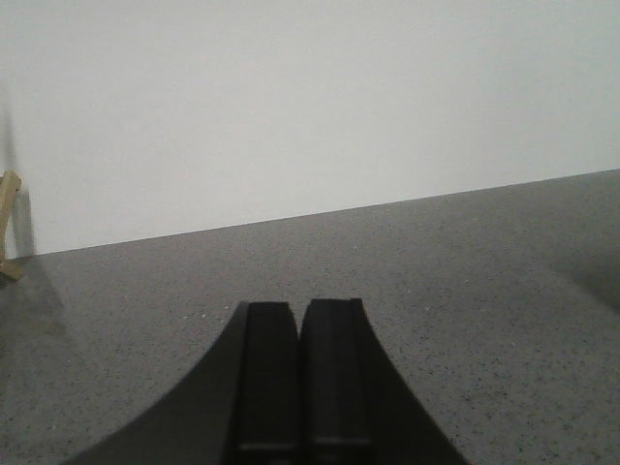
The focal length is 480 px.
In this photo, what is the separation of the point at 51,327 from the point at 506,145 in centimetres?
61.5

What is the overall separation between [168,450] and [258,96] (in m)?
0.616

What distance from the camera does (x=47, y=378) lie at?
1.241 feet

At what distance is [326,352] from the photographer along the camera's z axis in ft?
0.294

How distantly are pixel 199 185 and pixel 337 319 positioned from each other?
0.601m

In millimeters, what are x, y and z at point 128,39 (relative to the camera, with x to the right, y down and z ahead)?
(-220, -224, 620)

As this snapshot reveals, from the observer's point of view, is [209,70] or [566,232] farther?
[209,70]

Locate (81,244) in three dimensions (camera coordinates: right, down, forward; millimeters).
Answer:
(-314, 46, 693)

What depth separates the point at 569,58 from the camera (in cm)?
65.6

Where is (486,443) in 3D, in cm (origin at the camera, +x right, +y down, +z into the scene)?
(10.2, 12.6, 26.2)

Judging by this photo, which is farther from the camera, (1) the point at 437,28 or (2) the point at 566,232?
(1) the point at 437,28

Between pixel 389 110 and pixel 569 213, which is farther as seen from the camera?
pixel 389 110

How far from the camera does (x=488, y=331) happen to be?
36.0 cm

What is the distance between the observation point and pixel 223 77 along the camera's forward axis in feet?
2.100

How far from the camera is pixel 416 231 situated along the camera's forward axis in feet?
1.899

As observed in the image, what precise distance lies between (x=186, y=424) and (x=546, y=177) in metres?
0.743

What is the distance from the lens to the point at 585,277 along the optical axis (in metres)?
0.420

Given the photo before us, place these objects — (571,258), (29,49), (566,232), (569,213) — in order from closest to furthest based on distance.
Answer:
(571,258), (566,232), (569,213), (29,49)

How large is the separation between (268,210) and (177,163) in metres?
0.145

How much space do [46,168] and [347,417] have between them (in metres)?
0.690

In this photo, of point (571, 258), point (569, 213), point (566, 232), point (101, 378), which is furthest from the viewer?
point (569, 213)

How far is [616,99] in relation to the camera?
67.5 centimetres

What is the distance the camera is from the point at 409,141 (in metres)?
0.678
